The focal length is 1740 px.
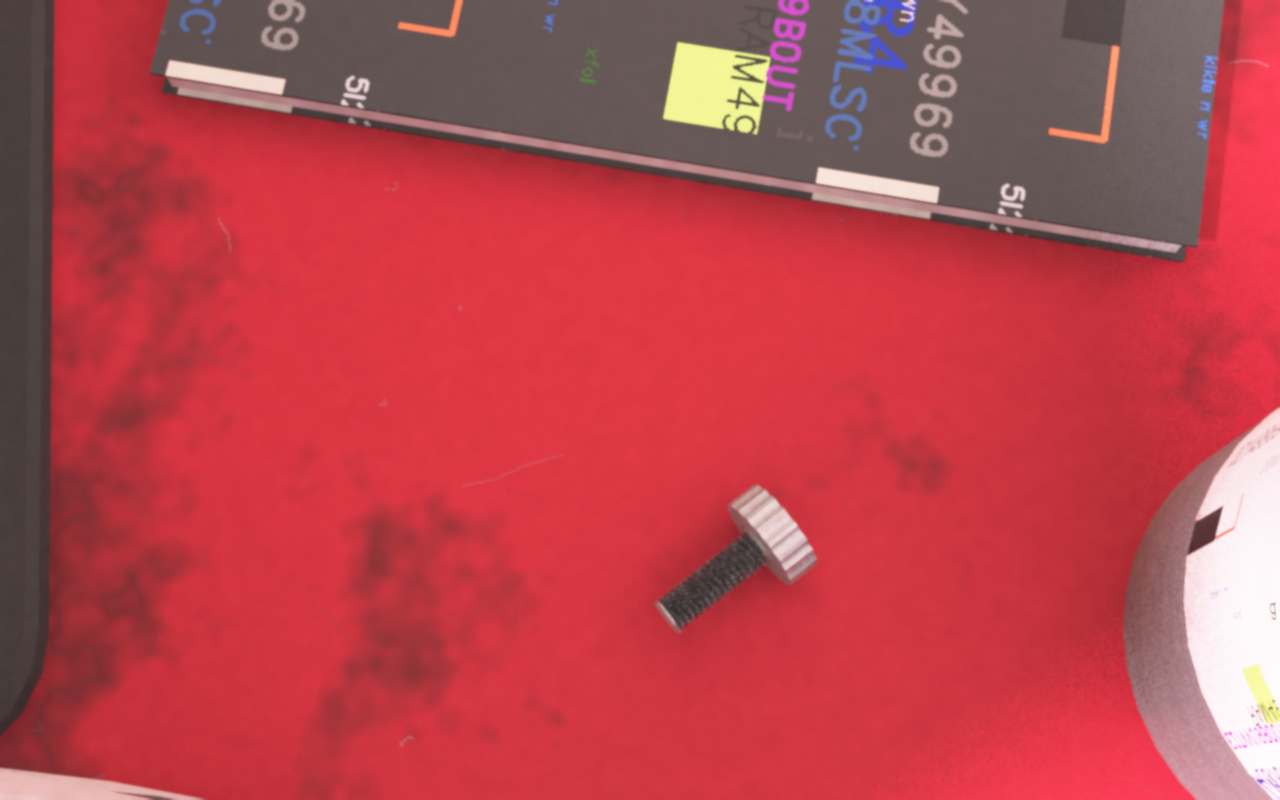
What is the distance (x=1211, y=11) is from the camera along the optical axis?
35.8 centimetres

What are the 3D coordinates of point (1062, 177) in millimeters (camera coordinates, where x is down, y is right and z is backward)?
(-45, 85, -350)

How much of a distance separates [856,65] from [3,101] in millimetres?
174

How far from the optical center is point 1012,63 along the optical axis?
14.00 inches

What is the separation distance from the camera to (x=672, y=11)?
1.178 ft

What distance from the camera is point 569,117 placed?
0.353m

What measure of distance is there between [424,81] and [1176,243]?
154 mm

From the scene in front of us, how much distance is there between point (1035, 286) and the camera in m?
0.354

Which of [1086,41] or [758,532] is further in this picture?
[1086,41]

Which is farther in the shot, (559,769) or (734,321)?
(734,321)

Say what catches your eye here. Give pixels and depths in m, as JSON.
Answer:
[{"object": "bolt", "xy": [742, 558], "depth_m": 0.329}]

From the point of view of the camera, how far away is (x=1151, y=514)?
34.3 cm

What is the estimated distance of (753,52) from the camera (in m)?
0.357

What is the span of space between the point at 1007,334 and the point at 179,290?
0.552 feet

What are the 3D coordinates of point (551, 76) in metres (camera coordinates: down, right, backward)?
(-0.066, -0.018, -0.356)

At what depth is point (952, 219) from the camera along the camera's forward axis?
357 millimetres

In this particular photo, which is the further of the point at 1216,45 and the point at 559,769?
the point at 1216,45

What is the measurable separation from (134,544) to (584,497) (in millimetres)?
89
